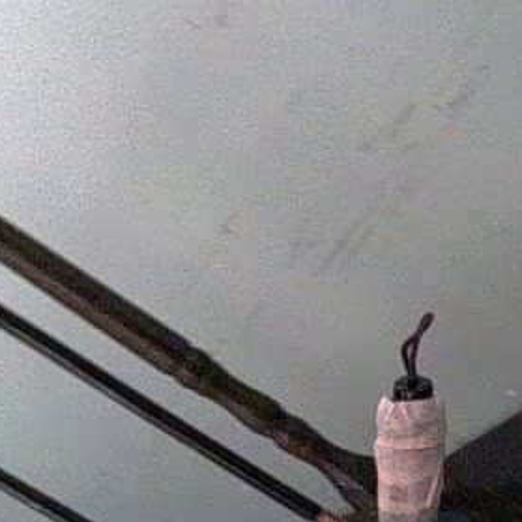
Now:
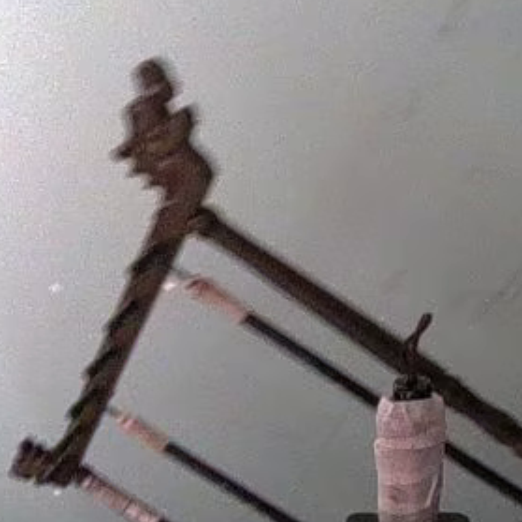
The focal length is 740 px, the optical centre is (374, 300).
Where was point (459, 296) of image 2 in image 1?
[297, 244]
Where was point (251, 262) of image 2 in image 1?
out of view
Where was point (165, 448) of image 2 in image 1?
out of view
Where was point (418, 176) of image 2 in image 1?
[236, 101]
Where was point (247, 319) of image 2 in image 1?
out of view
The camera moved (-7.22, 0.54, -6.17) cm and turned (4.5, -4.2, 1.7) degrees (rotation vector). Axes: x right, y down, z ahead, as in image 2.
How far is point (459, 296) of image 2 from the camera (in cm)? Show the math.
Same point in image 1: (297, 244)
Lens distortion: small
With the camera's turn undone = (297, 244) rotated by (-4.5, 4.2, -1.7) degrees = (351, 304)
Parallax in x = 351 - 459 = -108 px
Pixels from centre = 351 - 374 = -23 px
Depth = (focal length · move right - pixels from centre · move ahead) / parallax = (740 · (-7.22) - (-23) · (-6.17)) / (-108) = (-5342.8 - 141.91) / (-108) = -5484.71 / (-108) = 50.8 cm
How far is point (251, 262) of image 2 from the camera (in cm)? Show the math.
Same point in image 1: out of view, so can't triangulate
Depth ≈ 29.2 cm
